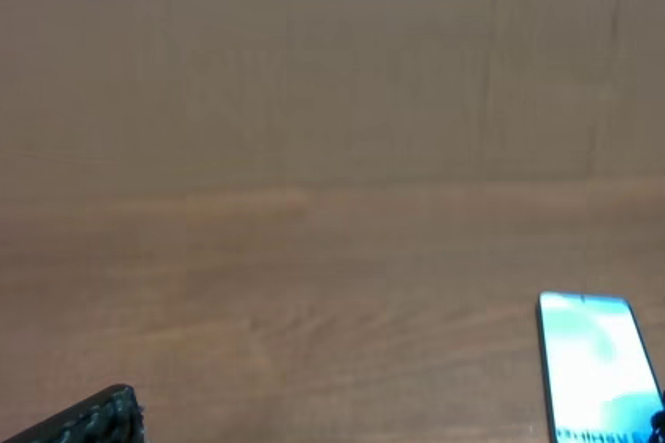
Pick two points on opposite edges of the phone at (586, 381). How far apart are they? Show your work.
Real size ≈ 7.7 cm
Edges: (546, 386), (652, 374)
Size in pixels = √((652 − 546)² + (386 − 374)²) = 107 px
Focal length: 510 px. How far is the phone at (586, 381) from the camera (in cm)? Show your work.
Distance from the camera = focal length × real size / size in pixels = 510 × 7.7 / 107 = 36.7 cm
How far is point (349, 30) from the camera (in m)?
0.561
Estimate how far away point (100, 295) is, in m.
0.458
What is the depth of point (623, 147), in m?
0.654
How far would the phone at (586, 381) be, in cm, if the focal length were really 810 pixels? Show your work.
Distance from the camera = focal length × real size / size in pixels = 810 × 7.7 / 107 = 58.3 cm
